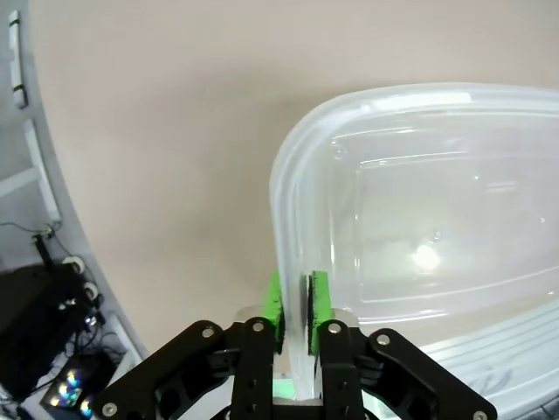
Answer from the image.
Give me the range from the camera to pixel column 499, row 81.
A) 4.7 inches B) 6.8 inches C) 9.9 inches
B
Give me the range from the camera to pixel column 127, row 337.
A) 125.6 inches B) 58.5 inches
B
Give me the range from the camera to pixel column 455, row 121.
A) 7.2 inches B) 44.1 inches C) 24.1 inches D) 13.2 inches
A
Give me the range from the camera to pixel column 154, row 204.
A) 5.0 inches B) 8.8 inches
B
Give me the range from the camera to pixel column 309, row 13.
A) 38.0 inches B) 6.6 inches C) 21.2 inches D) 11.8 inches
B
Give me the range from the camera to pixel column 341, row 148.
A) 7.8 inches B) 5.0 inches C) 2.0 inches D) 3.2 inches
A
